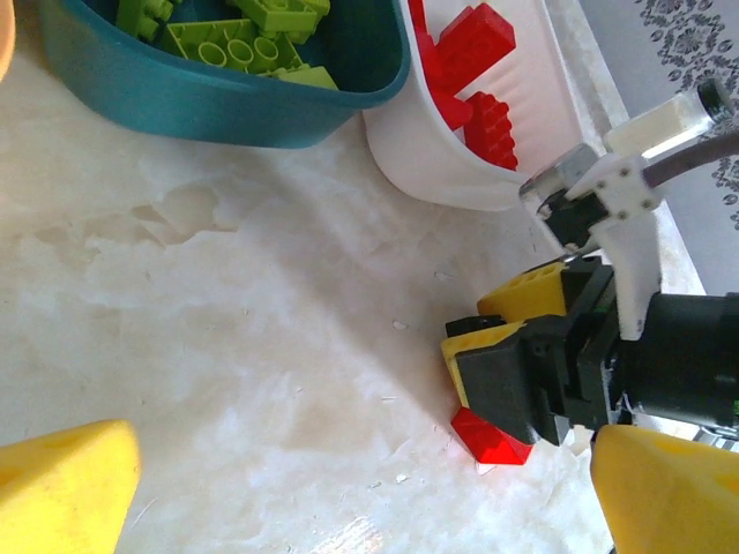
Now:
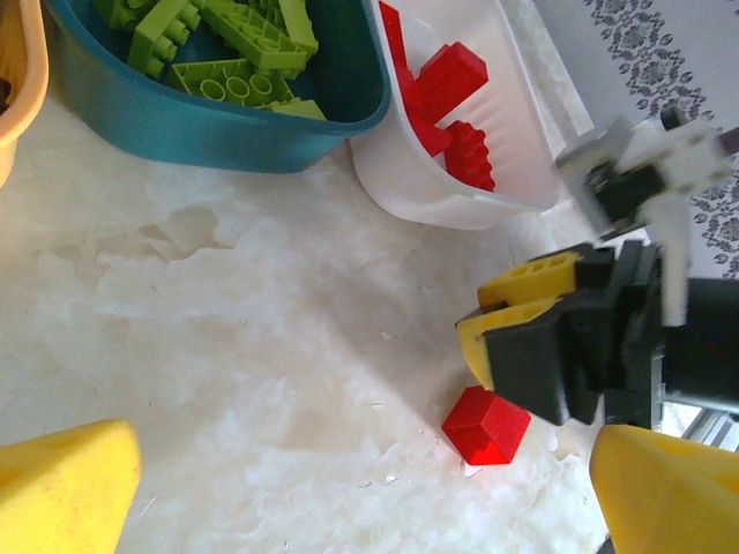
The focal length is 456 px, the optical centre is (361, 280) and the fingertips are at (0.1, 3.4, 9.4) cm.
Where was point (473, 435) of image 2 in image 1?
[483, 433]
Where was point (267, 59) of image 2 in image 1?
[273, 19]
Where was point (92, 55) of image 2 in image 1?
[74, 14]
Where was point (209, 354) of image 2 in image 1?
[208, 348]
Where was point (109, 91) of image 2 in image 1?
[95, 55]
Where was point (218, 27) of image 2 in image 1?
out of view
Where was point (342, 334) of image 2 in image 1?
[352, 324]
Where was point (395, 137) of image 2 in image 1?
[412, 110]
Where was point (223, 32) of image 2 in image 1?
out of view
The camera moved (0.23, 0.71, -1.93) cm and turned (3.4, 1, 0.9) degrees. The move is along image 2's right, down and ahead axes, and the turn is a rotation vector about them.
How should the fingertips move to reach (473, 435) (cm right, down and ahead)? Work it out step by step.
Same point in image 1: (483, 433)
Lens distortion: small
With the camera's turn undone = (483, 433) rotated by (-3.4, -1, -0.9) degrees = (480, 461)
Parallax in y = 461 − 435 = 26 px
Pixels from centre = 461 − 280 = 181 px
Depth = (focal length × move down − pixels from centre × move ahead) ÷ parallax = (456 × 0.71 − 181 × (-1.93)) ÷ 26 = (323.76 − (-349.33)) ÷ 26 = 673.09 ÷ 26 = 25.9 cm
Right of the camera = (x − centre x) × depth ÷ focal length = (473 − 361) × 25.9 ÷ 456 = 6.4 cm
Down from the camera = (y − centre y) × depth ÷ focal length = (435 − 280) × 25.9 ÷ 456 = 8.8 cm
Offset = (right, down, depth) − fingertips = (6.4, 8.8, 25.9) − (0.1, 3.4, 9.4) = (6.3, 5.4, 16.5) cm
Between the fingers? no
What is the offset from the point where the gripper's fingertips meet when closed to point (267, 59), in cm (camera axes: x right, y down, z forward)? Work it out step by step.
Same point in image 1: (273, 19)
Lens distortion: small
With the camera's turn undone = (273, 19) rotated by (-3.4, -1, -0.9) degrees = (264, 54)
Parallax in y = 54 − 59 = -5 px, too small to triangulate
Depth by eye ≈ 24.8 cm
Right of the camera ≈ -5.2 cm
Down from the camera ≈ -12.2 cm
Offset = (right, down, depth) − fingertips = (-5.2, -12.2, 24.8) − (0.1, 3.4, 9.4) = (-5.3, -15.6, 15.4) cm
Between the fingers? no
